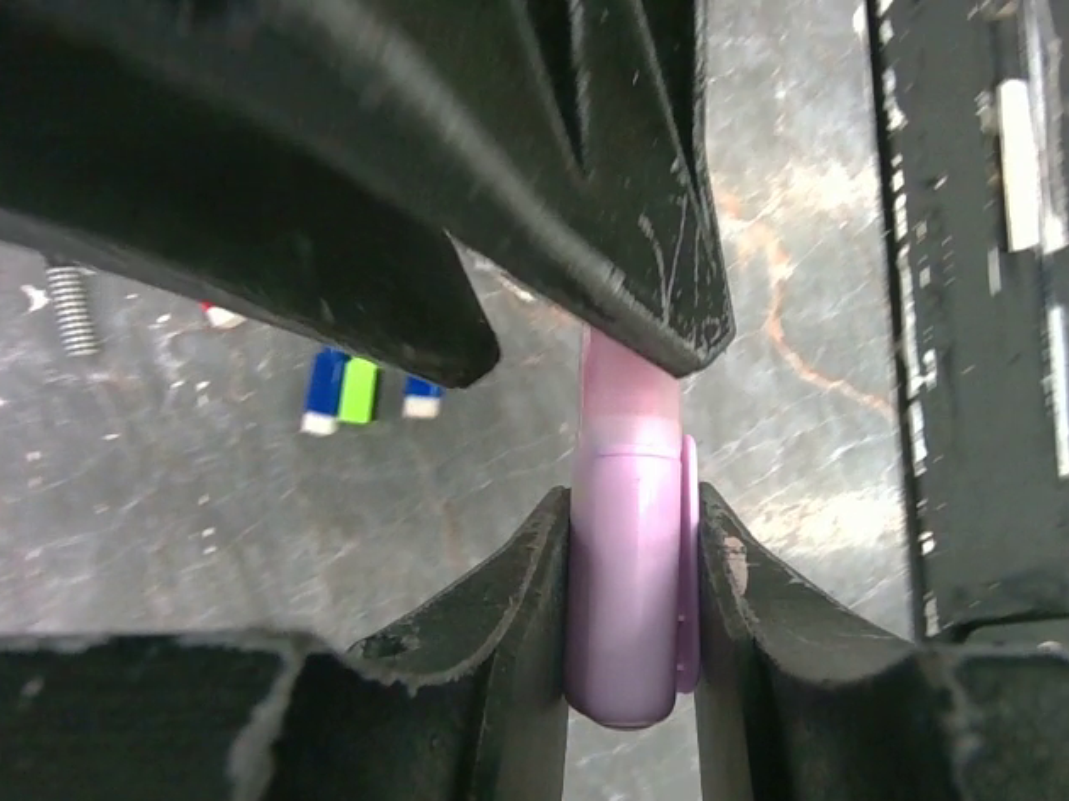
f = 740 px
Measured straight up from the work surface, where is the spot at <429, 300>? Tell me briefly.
Its height is 19.1 centimeters.

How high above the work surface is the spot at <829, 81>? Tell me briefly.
It's 0.0 centimeters up.

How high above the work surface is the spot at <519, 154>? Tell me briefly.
It's 24.0 centimeters up.

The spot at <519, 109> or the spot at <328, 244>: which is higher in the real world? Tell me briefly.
It's the spot at <519, 109>.

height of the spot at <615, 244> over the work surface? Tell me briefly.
It's 22.6 centimeters up.

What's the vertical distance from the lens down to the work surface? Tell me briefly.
It's 30.3 centimeters up.

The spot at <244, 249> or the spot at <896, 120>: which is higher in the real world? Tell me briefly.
It's the spot at <244, 249>.

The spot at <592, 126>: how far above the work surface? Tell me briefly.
Its height is 23.1 centimeters.

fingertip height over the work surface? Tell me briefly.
The drop is 15.5 centimeters.

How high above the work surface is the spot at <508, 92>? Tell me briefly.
It's 24.1 centimeters up.

